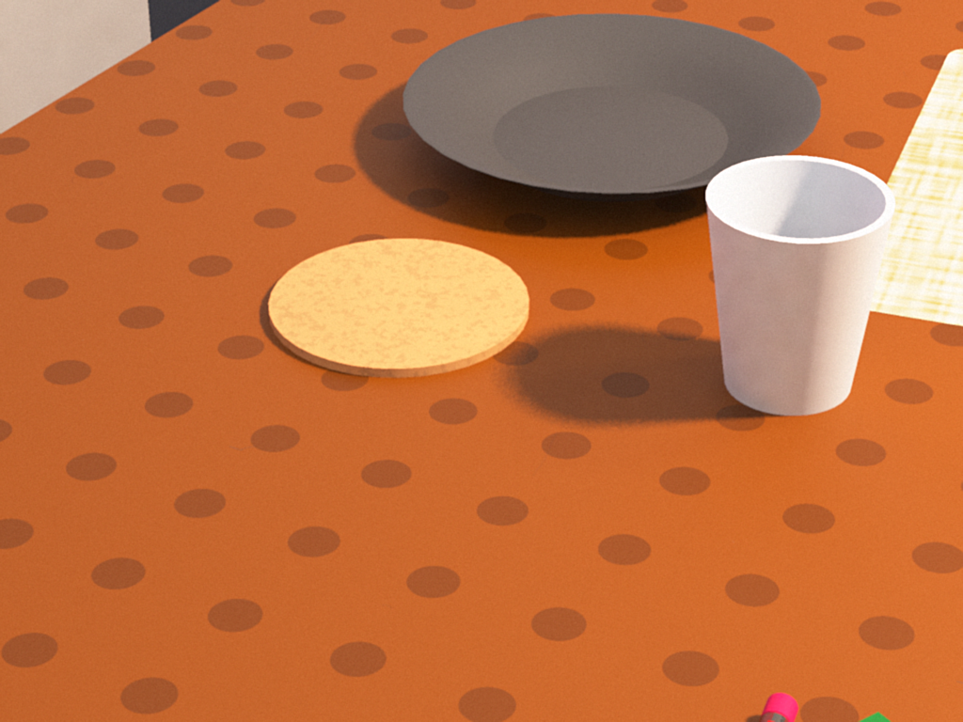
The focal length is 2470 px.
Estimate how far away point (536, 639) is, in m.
0.80
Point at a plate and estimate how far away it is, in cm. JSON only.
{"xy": [610, 104], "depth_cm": 113.3}
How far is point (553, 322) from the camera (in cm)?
97.3
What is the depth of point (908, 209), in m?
1.05
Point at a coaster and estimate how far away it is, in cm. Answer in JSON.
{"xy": [399, 307], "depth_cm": 97.6}
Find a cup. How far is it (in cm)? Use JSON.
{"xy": [795, 284], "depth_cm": 87.7}
